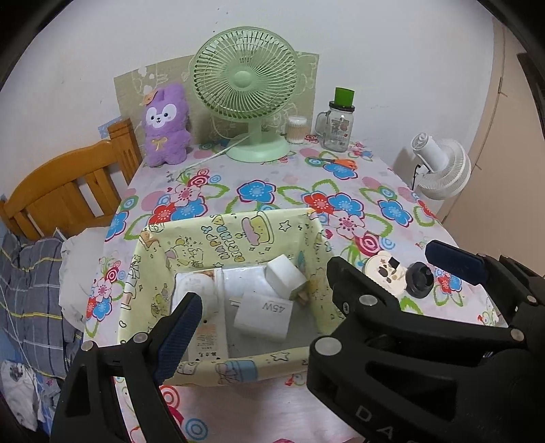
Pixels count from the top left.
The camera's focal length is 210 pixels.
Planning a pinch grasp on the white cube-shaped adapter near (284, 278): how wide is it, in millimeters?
49 millimeters.
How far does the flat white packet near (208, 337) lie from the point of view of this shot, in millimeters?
194 millimeters.
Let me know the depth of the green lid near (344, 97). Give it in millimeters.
431 millimeters.
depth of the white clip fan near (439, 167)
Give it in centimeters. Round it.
60 centimeters.
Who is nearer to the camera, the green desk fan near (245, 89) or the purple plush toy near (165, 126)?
The green desk fan.
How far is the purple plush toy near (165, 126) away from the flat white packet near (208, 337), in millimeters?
484 millimeters.
